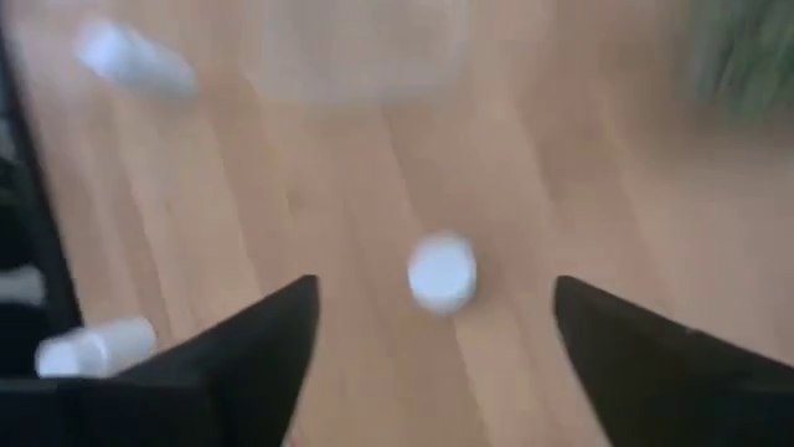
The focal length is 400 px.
**How far must you still advance to be level with the white bottle at <125, 57> (cm)?**
about 21.4 centimeters

**teleop check: sideways distance from claw to the green spiky plant at <742, 29> (cm)?**
right: 14.2 centimeters

**What's the camera's distance to the green spiky plant at <742, 29> (cm)?**
about 17.6 centimeters

**Test item: indicate whether the white bottle at <125, 57> is located left or right of the gripper.**
left

